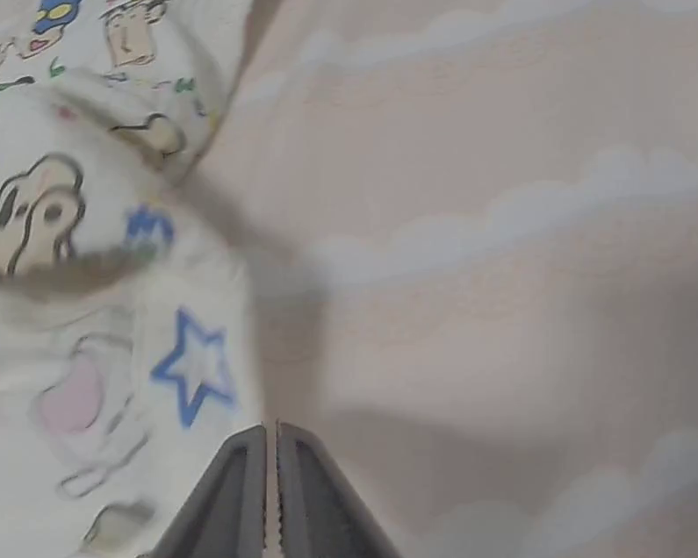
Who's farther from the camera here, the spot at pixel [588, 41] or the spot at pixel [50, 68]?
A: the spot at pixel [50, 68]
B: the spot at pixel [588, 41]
A: the spot at pixel [50, 68]

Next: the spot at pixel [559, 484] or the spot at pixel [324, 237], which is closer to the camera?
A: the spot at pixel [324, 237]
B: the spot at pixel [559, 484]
B: the spot at pixel [559, 484]

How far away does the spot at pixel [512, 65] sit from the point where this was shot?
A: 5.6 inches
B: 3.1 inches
A: 5.6 inches

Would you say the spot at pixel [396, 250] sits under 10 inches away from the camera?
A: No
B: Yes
B: Yes

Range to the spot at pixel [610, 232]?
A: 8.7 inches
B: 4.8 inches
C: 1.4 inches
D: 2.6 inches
B: 4.8 inches

